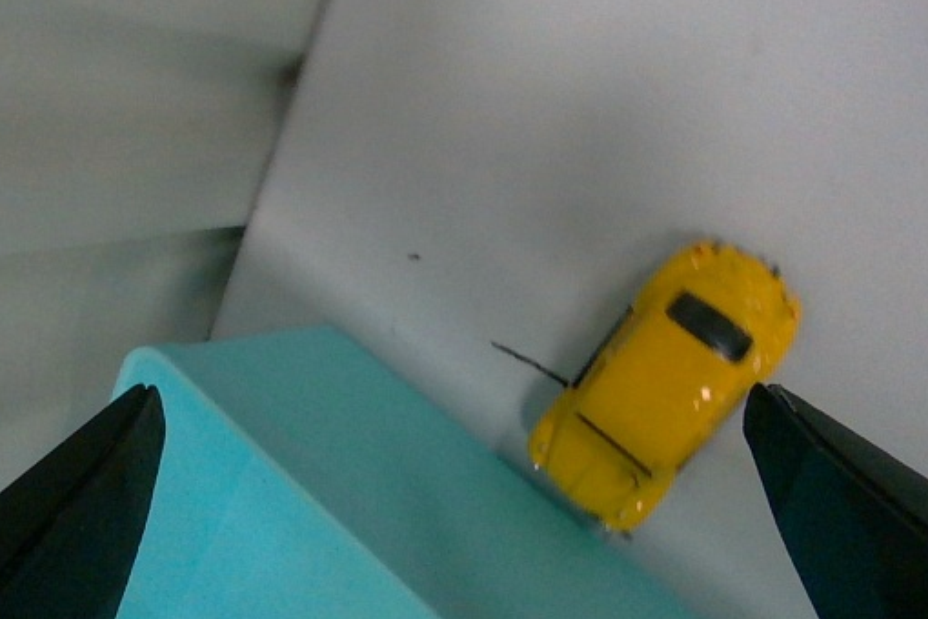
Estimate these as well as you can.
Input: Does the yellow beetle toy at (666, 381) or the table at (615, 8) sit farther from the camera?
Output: The table
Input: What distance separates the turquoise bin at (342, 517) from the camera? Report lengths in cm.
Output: 20.8 cm
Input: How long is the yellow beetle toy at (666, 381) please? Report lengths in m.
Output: 0.103 m
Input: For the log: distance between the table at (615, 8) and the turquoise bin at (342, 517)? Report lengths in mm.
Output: 195 mm
